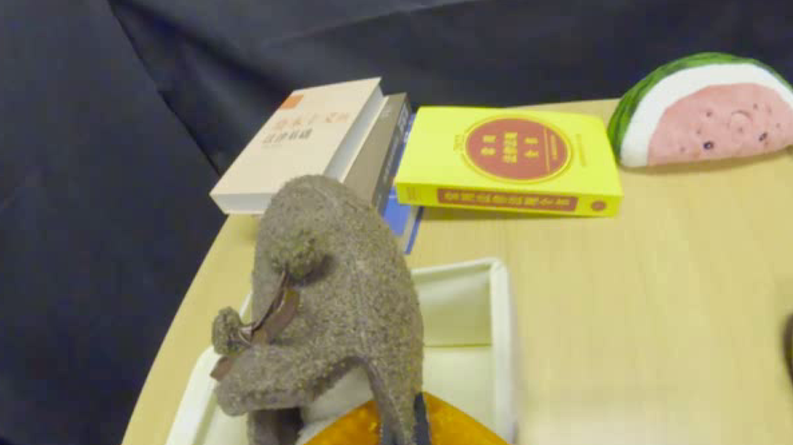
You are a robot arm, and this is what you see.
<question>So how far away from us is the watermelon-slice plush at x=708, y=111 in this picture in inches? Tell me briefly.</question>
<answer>It's about 17.5 in away.</answer>
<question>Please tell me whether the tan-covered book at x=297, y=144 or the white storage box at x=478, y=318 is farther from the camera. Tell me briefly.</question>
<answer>The tan-covered book lies farther out.</answer>
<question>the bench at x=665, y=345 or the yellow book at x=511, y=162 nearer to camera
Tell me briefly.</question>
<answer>Should be the bench.</answer>
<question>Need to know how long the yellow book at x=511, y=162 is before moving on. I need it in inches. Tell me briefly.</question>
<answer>Maybe 10.5 in.</answer>
